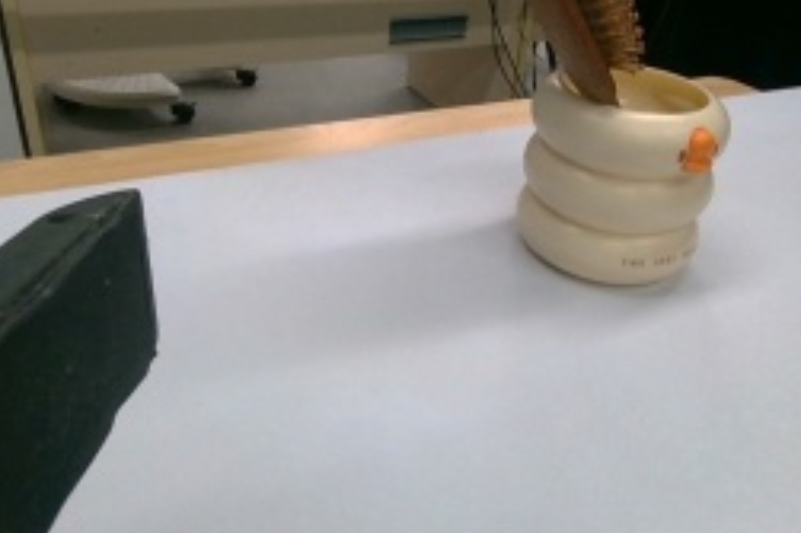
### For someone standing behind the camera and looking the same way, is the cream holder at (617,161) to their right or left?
right

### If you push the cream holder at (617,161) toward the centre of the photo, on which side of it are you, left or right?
right

